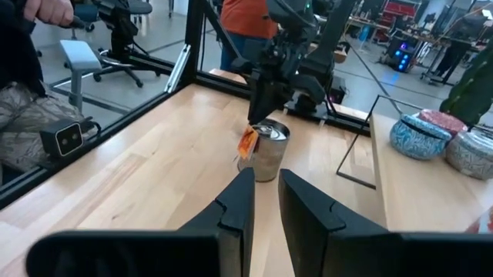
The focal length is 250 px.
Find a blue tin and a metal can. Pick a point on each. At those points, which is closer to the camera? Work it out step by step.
Blue tin: at (420, 138), depth ≈ 30.7 cm
Metal can: at (267, 155), depth ≈ 41.5 cm
Compare the depths: 30.7 < 41.5
Answer: blue tin
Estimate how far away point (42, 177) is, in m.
0.354
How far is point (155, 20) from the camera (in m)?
4.490
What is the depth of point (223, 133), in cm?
55.3
